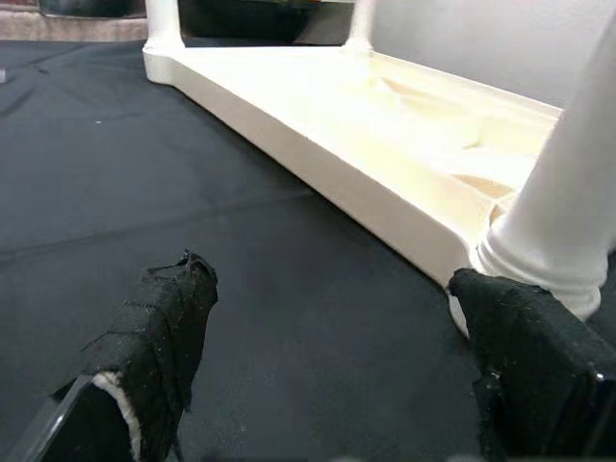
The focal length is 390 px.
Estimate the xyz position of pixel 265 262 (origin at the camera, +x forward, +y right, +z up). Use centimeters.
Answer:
(20.3, -2.3, -1.6)

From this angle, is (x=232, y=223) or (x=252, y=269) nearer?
(x=252, y=269)

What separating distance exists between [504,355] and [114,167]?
27.3 cm

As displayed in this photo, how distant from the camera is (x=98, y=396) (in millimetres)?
57

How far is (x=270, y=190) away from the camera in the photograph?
0.268 metres

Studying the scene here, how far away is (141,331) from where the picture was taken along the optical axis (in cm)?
6.6

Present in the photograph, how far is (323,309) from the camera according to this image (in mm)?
178

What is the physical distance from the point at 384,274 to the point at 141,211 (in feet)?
0.476

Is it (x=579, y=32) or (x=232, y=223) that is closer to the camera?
(x=232, y=223)

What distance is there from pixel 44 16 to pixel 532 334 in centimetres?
106.9

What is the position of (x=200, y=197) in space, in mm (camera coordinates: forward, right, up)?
(252, -70, 22)

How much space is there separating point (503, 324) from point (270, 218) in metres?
0.173

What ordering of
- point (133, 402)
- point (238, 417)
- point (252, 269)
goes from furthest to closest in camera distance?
point (252, 269) → point (238, 417) → point (133, 402)

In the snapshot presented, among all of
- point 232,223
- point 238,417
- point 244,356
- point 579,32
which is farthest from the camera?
point 579,32

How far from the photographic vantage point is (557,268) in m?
0.157

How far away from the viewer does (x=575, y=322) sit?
0.069 metres

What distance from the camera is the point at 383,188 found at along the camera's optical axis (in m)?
0.214

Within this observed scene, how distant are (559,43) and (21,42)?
0.780m

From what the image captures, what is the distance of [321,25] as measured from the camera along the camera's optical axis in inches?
31.31

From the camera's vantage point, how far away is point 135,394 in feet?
0.205

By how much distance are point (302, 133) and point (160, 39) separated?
306 millimetres

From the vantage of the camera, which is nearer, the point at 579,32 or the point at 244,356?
the point at 244,356

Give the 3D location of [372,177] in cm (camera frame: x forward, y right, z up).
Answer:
(21.7, 3.4, 3.0)
